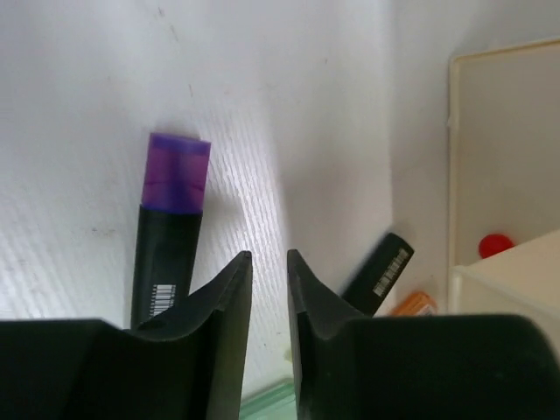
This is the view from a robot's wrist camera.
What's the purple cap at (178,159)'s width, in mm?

26

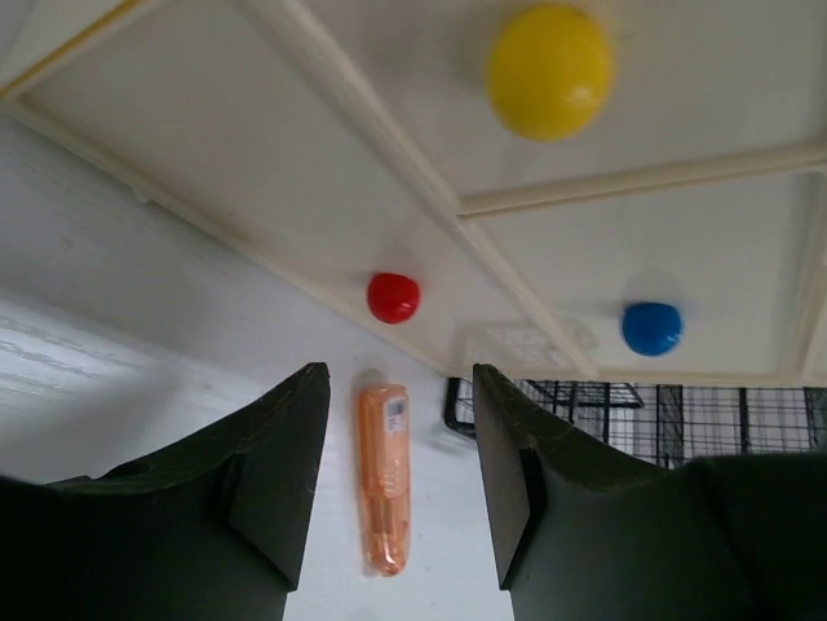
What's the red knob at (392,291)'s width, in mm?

18

